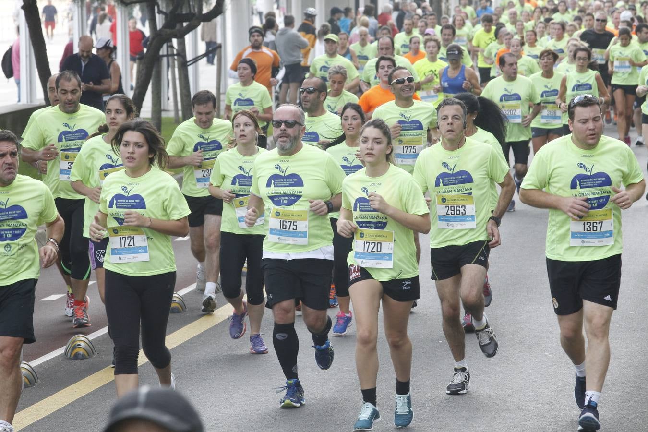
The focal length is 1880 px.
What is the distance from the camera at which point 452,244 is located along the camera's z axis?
12636 mm

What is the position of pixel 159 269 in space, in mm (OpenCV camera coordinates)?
(-975, 318, 11135)

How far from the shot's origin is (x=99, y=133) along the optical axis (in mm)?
14403

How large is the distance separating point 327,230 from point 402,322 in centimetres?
131

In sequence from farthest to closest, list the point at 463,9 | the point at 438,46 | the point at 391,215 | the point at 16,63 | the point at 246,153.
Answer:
the point at 463,9 → the point at 16,63 → the point at 438,46 → the point at 246,153 → the point at 391,215

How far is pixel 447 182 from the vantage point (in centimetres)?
1280

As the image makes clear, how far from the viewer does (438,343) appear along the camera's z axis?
14543 millimetres

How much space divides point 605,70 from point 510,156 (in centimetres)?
502

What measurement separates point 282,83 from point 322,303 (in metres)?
25.7

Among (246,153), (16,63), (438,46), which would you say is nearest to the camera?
(246,153)

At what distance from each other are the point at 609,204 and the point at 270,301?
7.43 ft

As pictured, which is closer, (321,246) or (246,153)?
(321,246)

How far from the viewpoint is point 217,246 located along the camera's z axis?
1687cm

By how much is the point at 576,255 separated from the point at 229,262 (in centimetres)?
388

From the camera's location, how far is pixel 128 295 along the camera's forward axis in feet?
35.9

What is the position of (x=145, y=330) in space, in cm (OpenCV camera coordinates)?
(-105, 68, 1103)

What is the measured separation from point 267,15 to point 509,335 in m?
26.5

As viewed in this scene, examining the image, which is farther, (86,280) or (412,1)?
(412,1)

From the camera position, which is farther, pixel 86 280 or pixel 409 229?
pixel 86 280

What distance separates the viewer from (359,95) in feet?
126

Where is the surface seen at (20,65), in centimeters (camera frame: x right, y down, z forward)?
(-534, -266, 3304)

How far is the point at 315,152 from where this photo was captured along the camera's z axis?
12.3 metres

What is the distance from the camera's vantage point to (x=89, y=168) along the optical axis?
1426 cm
